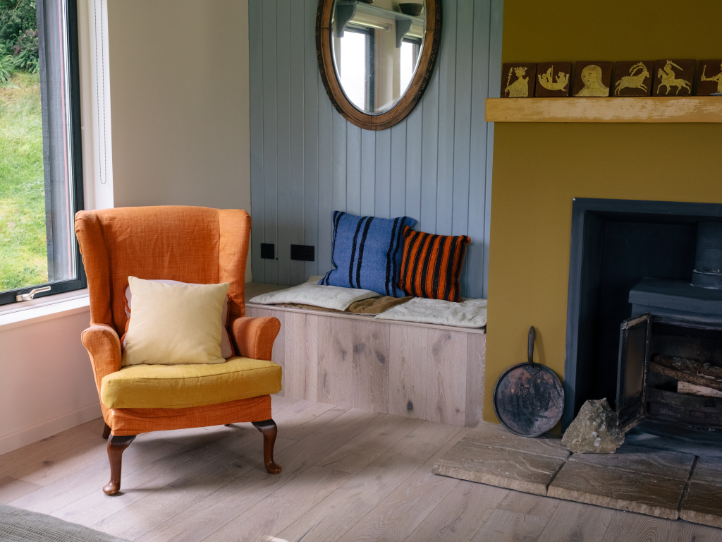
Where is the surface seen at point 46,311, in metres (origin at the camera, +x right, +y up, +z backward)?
(-1.29, -0.17, -2.83)

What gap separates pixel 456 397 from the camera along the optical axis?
300cm

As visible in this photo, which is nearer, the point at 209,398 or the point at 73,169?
the point at 209,398

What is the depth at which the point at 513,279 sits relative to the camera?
277 centimetres

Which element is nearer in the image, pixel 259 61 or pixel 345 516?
pixel 345 516

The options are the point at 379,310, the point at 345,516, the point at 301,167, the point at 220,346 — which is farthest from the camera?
the point at 301,167

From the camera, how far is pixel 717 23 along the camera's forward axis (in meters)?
2.34

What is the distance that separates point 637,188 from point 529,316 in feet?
2.12

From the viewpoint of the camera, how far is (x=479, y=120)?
3339 mm

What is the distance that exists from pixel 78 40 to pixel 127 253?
1.02 meters

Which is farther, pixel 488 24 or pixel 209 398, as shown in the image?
pixel 488 24

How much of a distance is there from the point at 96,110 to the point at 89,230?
0.74 metres

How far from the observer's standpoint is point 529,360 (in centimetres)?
275

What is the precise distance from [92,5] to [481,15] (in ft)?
5.81

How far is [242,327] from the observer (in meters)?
2.71

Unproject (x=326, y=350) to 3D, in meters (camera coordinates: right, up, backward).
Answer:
(-0.17, -0.38, -3.26)

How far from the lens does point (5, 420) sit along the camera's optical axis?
267 cm

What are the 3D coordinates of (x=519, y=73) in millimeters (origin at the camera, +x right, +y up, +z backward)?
(614, 764, -2639)

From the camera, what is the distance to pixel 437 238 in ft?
11.3

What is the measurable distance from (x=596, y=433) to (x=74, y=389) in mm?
2160

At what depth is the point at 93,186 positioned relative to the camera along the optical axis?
314cm

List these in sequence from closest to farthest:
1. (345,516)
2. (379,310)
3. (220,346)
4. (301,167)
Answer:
(345,516), (220,346), (379,310), (301,167)

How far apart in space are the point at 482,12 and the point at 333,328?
1663 mm
